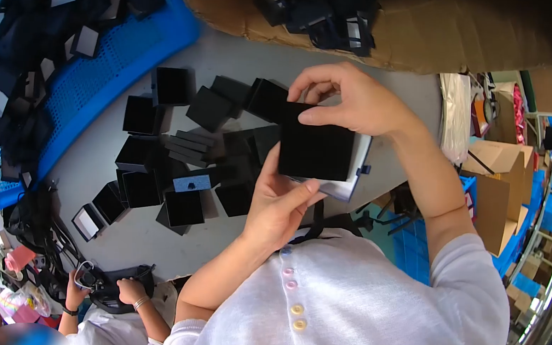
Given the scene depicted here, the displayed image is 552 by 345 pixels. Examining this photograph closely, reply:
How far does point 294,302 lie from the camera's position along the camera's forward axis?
211 mm

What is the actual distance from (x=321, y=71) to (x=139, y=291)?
66.0 cm

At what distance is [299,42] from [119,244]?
0.761 m

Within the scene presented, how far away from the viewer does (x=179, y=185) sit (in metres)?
0.427

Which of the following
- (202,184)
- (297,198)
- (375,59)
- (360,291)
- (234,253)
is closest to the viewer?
(360,291)

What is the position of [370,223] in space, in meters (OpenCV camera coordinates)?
(0.681, 0.369, 1.452)

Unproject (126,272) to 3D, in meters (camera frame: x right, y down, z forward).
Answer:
(-0.454, 0.310, 0.505)

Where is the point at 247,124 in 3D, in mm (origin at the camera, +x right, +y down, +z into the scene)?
(-68, -117, 519)

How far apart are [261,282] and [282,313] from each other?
2.22 inches

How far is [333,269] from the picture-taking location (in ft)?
0.711

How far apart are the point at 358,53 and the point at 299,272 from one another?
0.541 m

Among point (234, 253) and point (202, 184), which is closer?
point (234, 253)

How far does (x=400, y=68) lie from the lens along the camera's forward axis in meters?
0.534

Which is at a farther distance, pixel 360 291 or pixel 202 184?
pixel 202 184

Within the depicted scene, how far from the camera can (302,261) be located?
0.262 meters

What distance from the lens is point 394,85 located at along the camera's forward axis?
59.9 centimetres

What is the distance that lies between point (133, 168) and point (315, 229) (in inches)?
16.11

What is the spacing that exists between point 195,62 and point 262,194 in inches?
15.65

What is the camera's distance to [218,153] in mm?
515

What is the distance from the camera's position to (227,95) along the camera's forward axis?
1.609 ft

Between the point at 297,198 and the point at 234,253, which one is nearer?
the point at 297,198

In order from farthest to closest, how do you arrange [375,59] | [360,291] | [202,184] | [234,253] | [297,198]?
[375,59] > [202,184] > [234,253] > [297,198] > [360,291]

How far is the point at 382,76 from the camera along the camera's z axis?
22.57 inches
